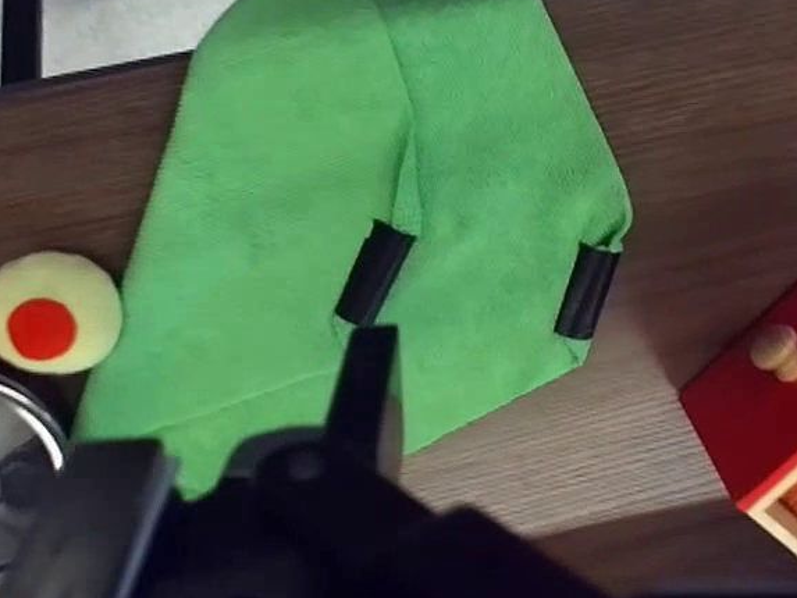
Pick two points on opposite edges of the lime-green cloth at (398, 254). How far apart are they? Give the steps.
Physical size: about 19.2 cm
Edge pixels: (156, 176), (561, 307)
Apparent size = sqrt((561 - 156)^2 + (307 - 176)^2) = 426 px
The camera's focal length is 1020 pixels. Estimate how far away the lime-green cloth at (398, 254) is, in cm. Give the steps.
Depth = focal length * physical size / apparent size = 1020 * 19.2 / 426 = 46.0 cm
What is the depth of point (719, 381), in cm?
49.6
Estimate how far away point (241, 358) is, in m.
0.474
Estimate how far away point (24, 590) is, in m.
0.088
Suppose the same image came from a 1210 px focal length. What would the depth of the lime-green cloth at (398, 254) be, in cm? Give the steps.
Depth = focal length * physical size / apparent size = 1210 * 19.2 / 426 = 54.5 cm
